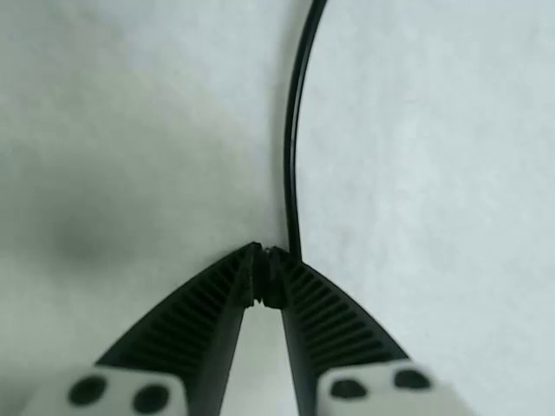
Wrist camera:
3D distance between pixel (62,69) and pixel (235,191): 6.0 cm
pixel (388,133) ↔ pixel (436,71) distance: 2.2 cm
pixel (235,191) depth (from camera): 12.4 cm
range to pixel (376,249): 13.8 cm
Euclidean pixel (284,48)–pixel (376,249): 7.3 cm
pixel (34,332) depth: 14.1 cm
